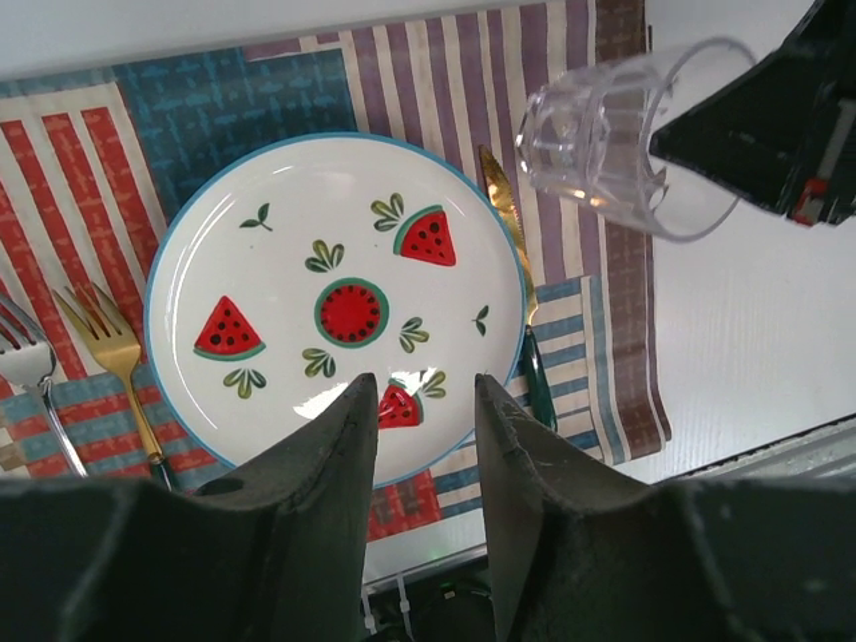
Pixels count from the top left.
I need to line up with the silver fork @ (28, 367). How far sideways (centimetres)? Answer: 20.4 left
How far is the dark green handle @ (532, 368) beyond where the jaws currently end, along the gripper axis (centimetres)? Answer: 11.2
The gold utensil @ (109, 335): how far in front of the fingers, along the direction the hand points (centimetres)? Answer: 8.7
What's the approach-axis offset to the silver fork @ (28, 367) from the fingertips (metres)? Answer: 0.071
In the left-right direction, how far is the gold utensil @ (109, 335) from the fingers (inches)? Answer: 6.5 left
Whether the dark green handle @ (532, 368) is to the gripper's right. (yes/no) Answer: Yes.
